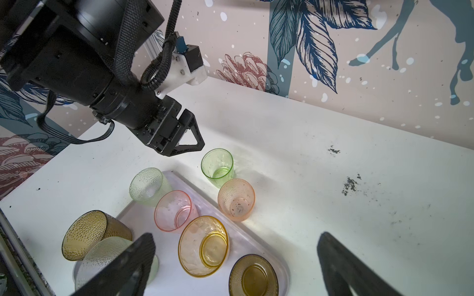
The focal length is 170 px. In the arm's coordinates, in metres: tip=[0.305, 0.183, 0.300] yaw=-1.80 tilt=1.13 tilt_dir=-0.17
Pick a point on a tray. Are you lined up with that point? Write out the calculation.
Tray: pixel (173, 282)
Spot straight below the gripper: (252, 269)
Gap right in the image ≈ -0.155 m
Gap up in the image ≈ -0.016 m
Image right, in the arm's axes = (cos(yaw), sin(yaw)) = (cos(-1.80), sin(-1.80)) = (-0.227, -0.974)
Image up, in the arm's axes = (-sin(yaw), cos(yaw)) = (0.974, -0.227)
Move = gap right · image right + gap up · image up = -0.155 · (-0.227, -0.974) + (-0.016) · (0.974, -0.227) = (0.020, 0.155) m
New position = tip + move = (0.305, 0.183) + (0.020, 0.155) = (0.325, 0.338) m
Distance to move = √(0.020² + 0.155²) = 0.156 m
Lined up (within 0.02 m)? 0.156 ≥ 0.02, so no
